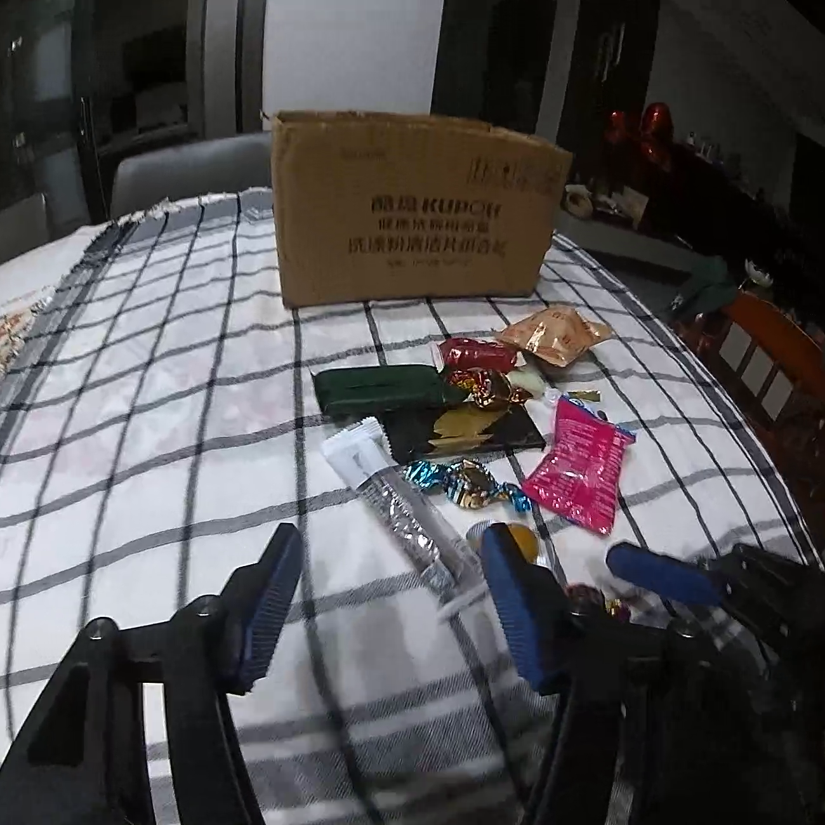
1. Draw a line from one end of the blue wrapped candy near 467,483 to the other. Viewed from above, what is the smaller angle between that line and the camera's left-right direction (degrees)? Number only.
14
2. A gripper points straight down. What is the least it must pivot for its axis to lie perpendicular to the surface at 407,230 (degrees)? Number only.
88
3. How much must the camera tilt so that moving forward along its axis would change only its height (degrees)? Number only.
44
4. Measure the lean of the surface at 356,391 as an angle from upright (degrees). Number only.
82
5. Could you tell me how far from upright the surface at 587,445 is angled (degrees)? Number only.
78
